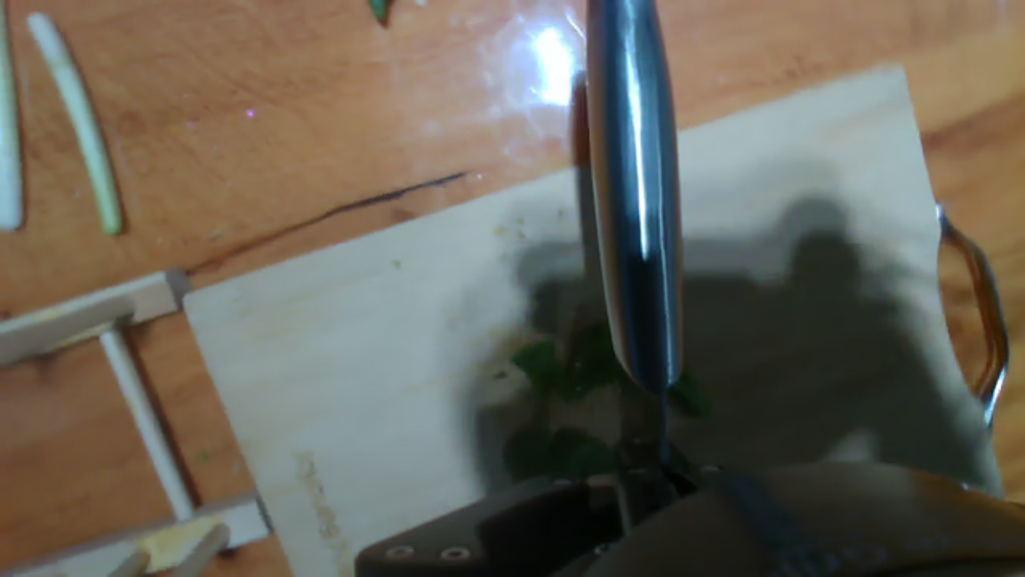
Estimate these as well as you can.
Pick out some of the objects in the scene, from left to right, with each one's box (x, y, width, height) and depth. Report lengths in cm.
1. wooden cutting board: [186, 69, 813, 508]; 33.7 cm
2. chopped green leaf: [511, 340, 54, 54]; 33.3 cm
3. chopped green leaf: [570, 324, 59, 72]; 33.3 cm
4. chopped green leaf: [668, 372, 43, 46]; 33.3 cm

